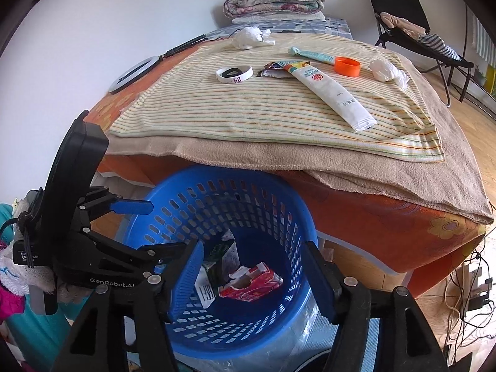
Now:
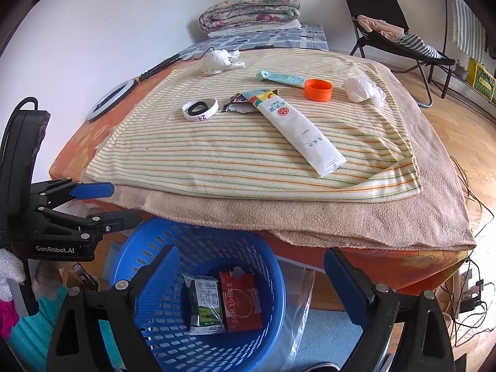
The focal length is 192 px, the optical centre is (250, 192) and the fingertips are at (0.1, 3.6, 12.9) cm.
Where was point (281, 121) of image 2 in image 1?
[315, 85]
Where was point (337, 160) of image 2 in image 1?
[369, 119]
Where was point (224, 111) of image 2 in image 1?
[259, 76]
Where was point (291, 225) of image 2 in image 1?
[331, 167]
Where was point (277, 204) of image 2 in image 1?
[316, 149]
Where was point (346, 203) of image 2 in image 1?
[380, 156]
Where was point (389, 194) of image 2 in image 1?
[416, 154]
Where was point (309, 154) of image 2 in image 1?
[343, 112]
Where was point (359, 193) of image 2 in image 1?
[391, 147]
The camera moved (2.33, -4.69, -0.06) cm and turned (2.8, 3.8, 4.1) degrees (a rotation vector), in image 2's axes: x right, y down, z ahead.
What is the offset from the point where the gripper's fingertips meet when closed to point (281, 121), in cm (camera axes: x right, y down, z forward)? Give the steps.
Same point in image 1: (315, 85)
Lens distortion: too large to triangulate
Depth ≈ 21.9 cm
Right of the camera ≈ 3.7 cm
Down from the camera ≈ -8.5 cm
Offset = (right, down, depth) - fingertips = (3.7, -8.5, 21.9) - (0.1, 3.6, 12.9) = (3.6, -12.1, 9.0) cm
Between the fingers? no
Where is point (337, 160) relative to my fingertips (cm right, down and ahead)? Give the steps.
Same point in image 1: (369, 119)
Lens distortion: too large to triangulate
Depth ≈ 18.2 cm
Right of the camera ≈ 9.0 cm
Down from the camera ≈ -3.3 cm
Offset = (right, down, depth) - fingertips = (9.0, -3.3, 18.2) - (0.1, 3.6, 12.9) = (8.9, -6.9, 5.3) cm
Between the fingers? no
